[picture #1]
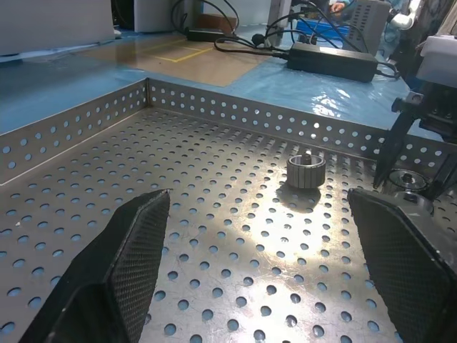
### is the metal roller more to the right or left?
Right

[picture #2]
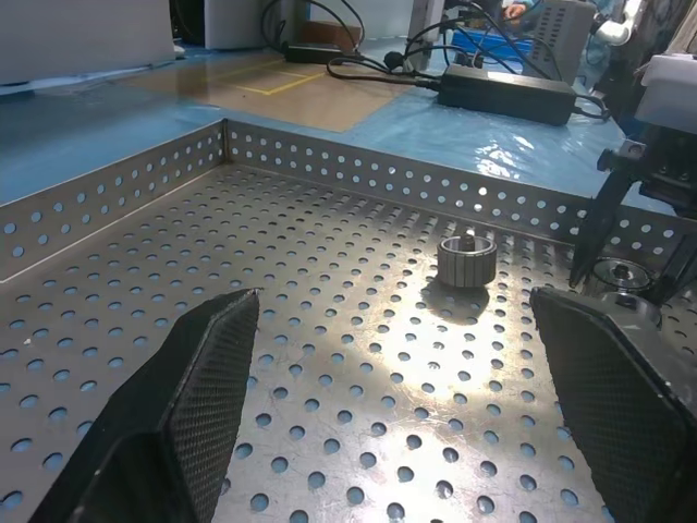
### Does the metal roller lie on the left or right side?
Right

